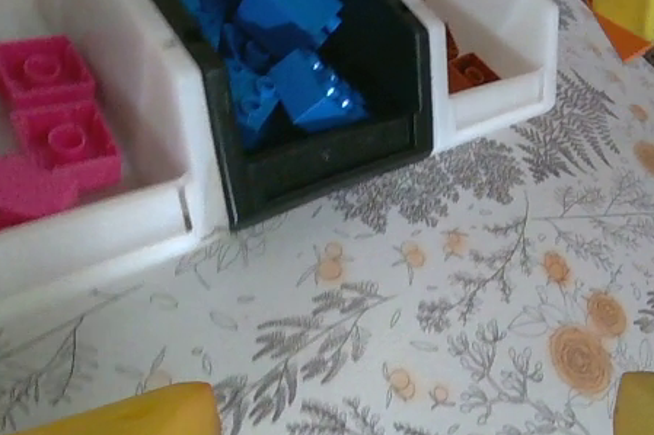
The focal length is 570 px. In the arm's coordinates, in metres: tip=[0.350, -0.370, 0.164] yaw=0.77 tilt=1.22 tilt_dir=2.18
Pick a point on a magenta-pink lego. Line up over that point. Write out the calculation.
Magenta-pink lego: pixel (40, 70)
Going straight down, the gripper lands: below the picture
Gap right in the picture ≈ -0.128 m
Gap up in the picture ≈ 0.168 m
Picture right, in the arm's axes = (cos(yaw), sin(yaw)) = (cos(0.77), sin(0.77)) = (0.718, 0.696)
Picture up, in the arm's axes = (-sin(yaw), cos(yaw)) = (-0.696, 0.718)
Move = gap right × picture right + gap up × picture up = -0.128 × (0.718, 0.696) + 0.168 × (-0.696, 0.718) = (-0.209, 0.032) m
Goal = tip + move = (0.350, -0.370) + (-0.209, 0.032) = (0.141, -0.338) m
Distance to move = √((-0.209)² + 0.032²) = 0.211 m
Lined up already (within 0.02 m)? 0.211 ≥ 0.02, so no
